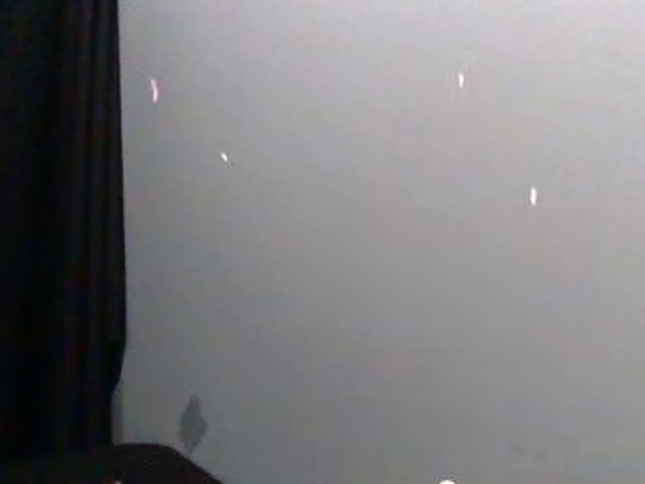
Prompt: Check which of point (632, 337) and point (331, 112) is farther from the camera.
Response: Point (331, 112).

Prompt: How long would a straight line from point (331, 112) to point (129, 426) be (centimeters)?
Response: ~61.1 cm.

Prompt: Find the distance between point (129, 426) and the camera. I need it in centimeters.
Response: ~108.2 cm.

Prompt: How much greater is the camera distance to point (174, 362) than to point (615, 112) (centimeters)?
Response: ~50.3 cm.

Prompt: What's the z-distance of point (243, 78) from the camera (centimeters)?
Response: ~82.5 cm.

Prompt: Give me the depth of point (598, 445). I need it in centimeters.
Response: ~46.9 cm.

